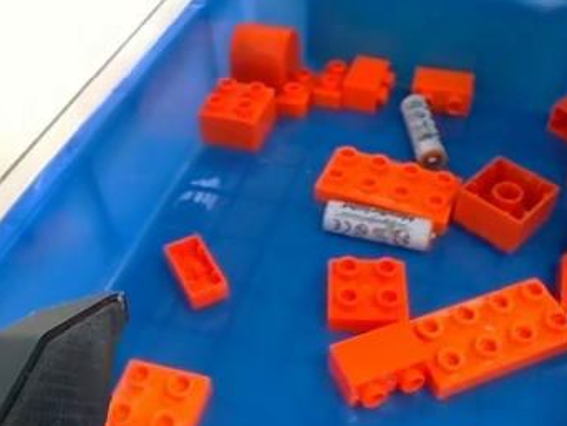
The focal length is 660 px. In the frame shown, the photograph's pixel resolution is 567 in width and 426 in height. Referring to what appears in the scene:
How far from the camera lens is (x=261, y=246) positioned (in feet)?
0.918

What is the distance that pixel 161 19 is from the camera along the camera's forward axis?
44.3 centimetres

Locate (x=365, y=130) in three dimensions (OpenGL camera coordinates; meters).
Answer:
(0.042, 0.041, -0.338)

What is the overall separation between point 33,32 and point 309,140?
224 mm

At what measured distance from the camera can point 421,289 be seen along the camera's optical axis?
0.260m

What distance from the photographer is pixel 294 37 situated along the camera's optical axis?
35.5 cm

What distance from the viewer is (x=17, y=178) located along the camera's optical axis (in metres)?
0.323

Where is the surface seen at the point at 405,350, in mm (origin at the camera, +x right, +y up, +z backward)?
(42, -48, -223)

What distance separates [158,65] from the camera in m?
0.287

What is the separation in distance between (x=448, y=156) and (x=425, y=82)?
0.047m

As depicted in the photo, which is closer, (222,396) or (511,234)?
(222,396)

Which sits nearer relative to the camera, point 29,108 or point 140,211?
point 140,211

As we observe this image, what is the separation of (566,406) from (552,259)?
7.0 centimetres

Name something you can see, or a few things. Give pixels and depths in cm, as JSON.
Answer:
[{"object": "bricks", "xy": [458, 343], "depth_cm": 22.9}]

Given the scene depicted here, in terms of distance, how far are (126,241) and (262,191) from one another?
68 millimetres

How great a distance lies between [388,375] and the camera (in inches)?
8.58

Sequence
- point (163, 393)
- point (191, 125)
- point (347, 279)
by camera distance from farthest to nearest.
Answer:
point (191, 125) > point (347, 279) > point (163, 393)

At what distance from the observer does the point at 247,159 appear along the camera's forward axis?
322 mm
